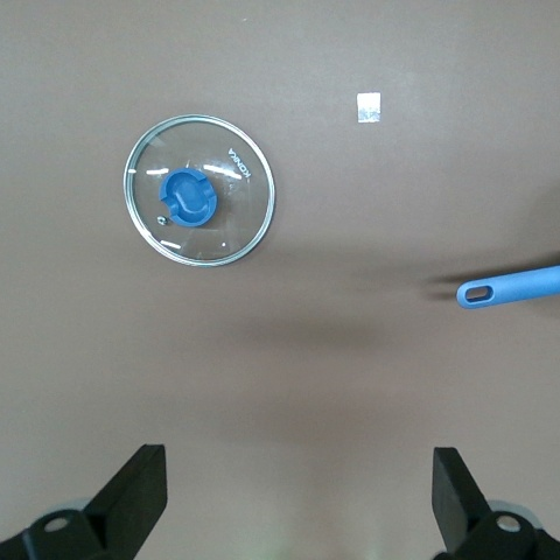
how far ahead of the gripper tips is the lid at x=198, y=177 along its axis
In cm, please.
The remaining forward travel before the fingers are even with the lid at x=198, y=177 is 31.5 centimeters.
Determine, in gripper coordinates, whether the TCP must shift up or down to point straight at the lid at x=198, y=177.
For pointing at the lid at x=198, y=177, the required vertical shift in the gripper's own frame is up.
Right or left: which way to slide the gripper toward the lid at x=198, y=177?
Relative to the gripper, the lid at x=198, y=177 is on the left.
